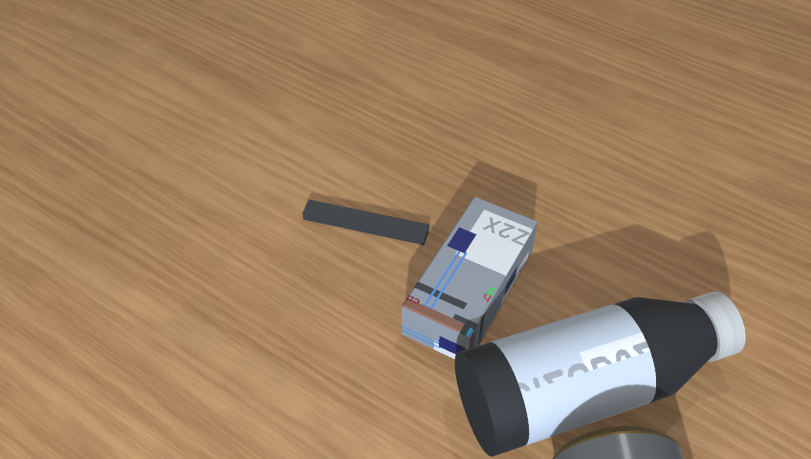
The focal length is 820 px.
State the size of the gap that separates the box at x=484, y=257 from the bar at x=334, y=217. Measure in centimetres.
1.7 cm

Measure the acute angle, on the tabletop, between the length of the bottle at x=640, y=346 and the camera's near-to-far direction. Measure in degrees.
71 deg

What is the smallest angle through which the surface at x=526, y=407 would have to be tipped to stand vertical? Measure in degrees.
45 deg

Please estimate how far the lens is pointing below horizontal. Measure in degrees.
51 deg

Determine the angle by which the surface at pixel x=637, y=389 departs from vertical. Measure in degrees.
24 deg

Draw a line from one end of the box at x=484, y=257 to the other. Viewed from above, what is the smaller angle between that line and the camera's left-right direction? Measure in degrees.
61 deg

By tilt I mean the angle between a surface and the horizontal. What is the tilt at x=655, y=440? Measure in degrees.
24 deg

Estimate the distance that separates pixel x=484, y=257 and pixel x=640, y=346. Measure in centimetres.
8.9 cm

